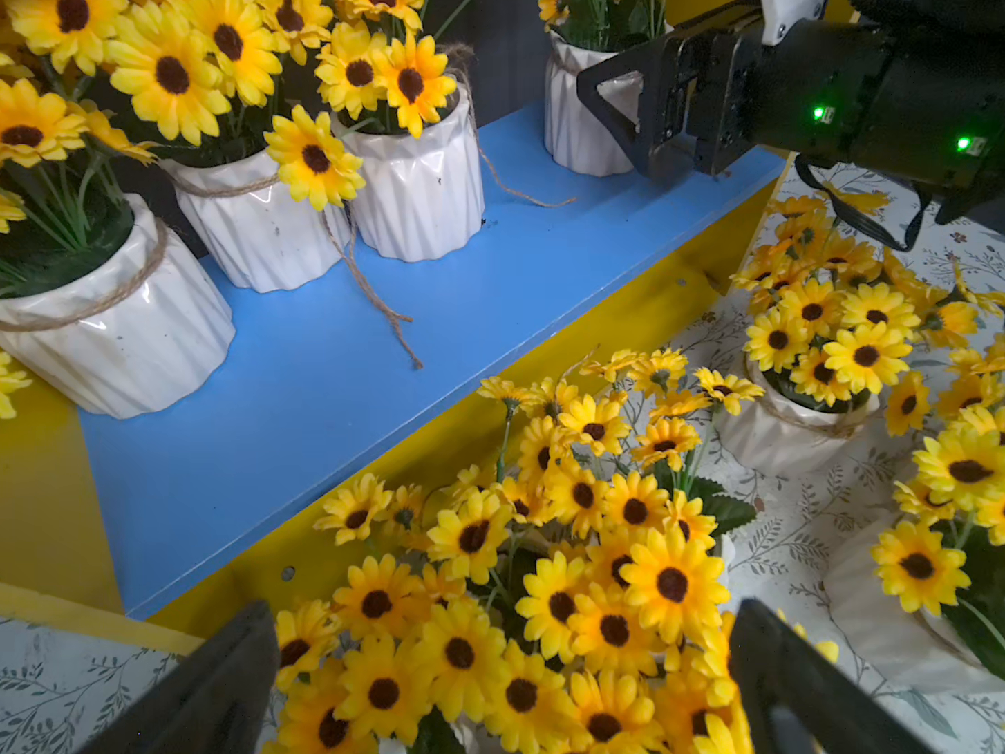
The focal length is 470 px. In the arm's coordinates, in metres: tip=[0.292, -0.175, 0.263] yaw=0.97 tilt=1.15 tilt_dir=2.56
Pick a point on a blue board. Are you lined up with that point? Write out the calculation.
Blue board: at (208, 470)
Where the gripper would land if lowered straight down: (512, 681)
Offset right in the picture ~ -0.153 m
Offset up in the picture ~ 0.087 m
Picture right, in the arm's axes = (cos(yaw), sin(yaw)) = (cos(0.97), sin(0.97)) = (0.565, 0.825)
Picture up, in the arm's axes = (-sin(yaw), cos(yaw)) = (-0.825, 0.565)
Move = offset right * picture right + offset up * picture up = -0.153 * (0.565, 0.825) + 0.087 * (-0.825, 0.565) = (-0.158, -0.077) m
New position = tip + move = (0.292, -0.175) + (-0.158, -0.077) = (0.134, -0.252) m
Length of the move = sqrt((-0.158)**2 + (-0.077)**2) = 0.176 m
Lined up (within 0.02 m)? 0.176 >= 0.02, so no
